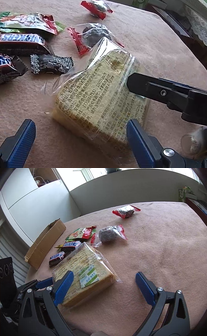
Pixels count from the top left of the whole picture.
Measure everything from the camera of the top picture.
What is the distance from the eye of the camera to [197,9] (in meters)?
1.165

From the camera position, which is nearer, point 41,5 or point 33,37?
point 33,37

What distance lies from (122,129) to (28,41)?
5.37 inches

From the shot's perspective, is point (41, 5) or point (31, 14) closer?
point (31, 14)

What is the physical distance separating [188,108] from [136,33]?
0.272 m

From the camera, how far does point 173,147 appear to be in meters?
0.171

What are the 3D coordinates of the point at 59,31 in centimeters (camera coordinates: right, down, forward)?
(-6.5, -7.9, 22.3)

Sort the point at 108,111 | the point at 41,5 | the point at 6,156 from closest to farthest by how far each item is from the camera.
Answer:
1. the point at 6,156
2. the point at 108,111
3. the point at 41,5

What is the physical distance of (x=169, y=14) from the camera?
0.979 m

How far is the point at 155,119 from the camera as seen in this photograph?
0.611 feet

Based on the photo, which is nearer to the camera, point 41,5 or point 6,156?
point 6,156

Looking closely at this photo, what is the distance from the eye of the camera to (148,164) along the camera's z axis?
76 millimetres

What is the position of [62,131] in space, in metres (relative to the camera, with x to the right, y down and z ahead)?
(-0.035, 0.042, 0.131)

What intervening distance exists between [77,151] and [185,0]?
1.402 metres

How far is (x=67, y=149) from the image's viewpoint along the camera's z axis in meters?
0.122

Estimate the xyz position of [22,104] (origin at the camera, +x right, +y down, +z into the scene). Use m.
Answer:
(-0.073, 0.019, 0.128)

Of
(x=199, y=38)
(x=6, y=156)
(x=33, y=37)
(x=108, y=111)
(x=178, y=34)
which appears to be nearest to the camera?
(x=6, y=156)

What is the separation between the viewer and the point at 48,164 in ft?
0.350

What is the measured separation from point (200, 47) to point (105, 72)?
150.9cm

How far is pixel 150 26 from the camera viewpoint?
0.405 m

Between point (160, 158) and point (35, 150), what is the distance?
9.2 centimetres

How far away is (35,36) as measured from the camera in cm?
17.0

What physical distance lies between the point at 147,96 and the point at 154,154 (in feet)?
0.194
